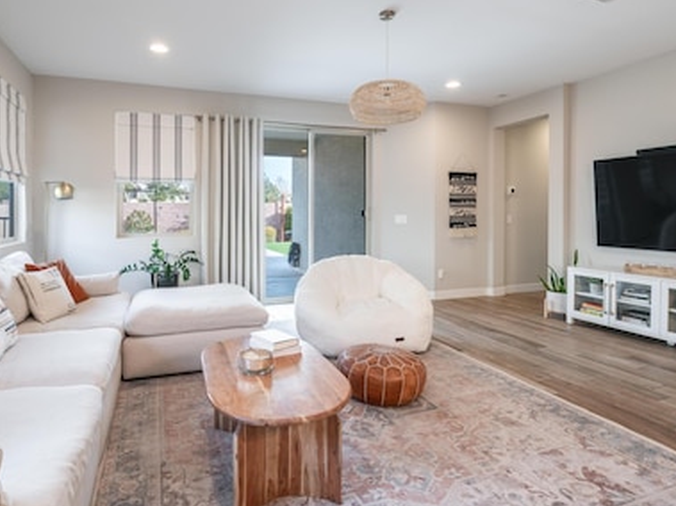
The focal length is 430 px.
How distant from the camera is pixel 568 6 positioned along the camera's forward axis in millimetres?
3065

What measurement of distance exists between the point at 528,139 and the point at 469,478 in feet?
18.6

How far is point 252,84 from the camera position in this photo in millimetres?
4841

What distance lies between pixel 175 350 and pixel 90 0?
8.48ft

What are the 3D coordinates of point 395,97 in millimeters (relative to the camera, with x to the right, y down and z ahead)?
(430, -1191, 3158)

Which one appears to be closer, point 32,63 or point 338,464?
point 338,464

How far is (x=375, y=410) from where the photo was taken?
8.64ft

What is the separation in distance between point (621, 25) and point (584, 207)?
2118 mm

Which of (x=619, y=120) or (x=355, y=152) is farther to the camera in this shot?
(x=355, y=152)

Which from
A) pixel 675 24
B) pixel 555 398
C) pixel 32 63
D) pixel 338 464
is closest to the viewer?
pixel 338 464

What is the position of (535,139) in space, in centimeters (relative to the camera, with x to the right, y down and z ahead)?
(302, -175, 643)

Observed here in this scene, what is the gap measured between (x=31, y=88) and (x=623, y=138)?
20.7 feet

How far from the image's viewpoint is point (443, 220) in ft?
19.3

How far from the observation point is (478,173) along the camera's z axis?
605 cm

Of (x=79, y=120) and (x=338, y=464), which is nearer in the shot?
(x=338, y=464)

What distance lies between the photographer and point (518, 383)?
3.03m

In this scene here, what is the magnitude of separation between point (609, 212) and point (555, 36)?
2002 mm

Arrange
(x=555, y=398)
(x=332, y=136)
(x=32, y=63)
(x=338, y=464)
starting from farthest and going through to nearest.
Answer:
(x=332, y=136) → (x=32, y=63) → (x=555, y=398) → (x=338, y=464)

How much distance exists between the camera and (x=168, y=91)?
4.92m

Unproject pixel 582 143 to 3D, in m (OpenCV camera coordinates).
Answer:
(2.84, -1.29, 4.90)

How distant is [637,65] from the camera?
4266 mm

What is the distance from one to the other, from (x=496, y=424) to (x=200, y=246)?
3.87m

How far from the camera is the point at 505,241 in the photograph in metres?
6.25
